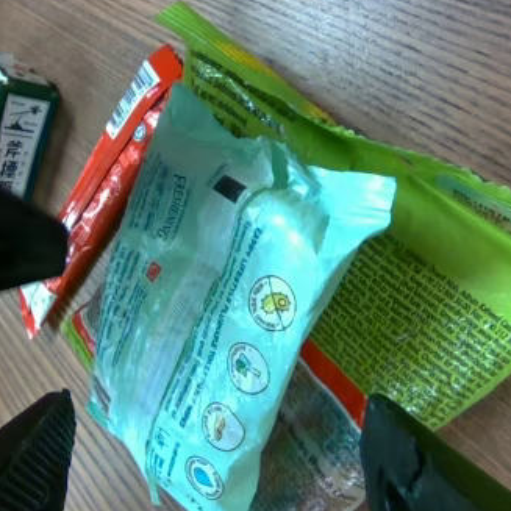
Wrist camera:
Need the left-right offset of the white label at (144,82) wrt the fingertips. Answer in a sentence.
The left/right gap between the gripper fingers and the white label at (144,82) measures 3.1 centimeters to the left.
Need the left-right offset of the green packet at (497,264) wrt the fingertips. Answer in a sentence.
The left/right gap between the gripper fingers and the green packet at (497,264) measures 6.6 centimeters to the right.
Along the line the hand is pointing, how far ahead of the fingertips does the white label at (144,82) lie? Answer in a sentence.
Looking down the gripper's axis, the fingertips are behind the white label at (144,82) by 14.2 centimeters.
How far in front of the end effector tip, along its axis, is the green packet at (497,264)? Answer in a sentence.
Ignoring sideways offset, the green packet at (497,264) is ahead of the fingertips along the gripper's pointing direction by 3.3 centimeters.
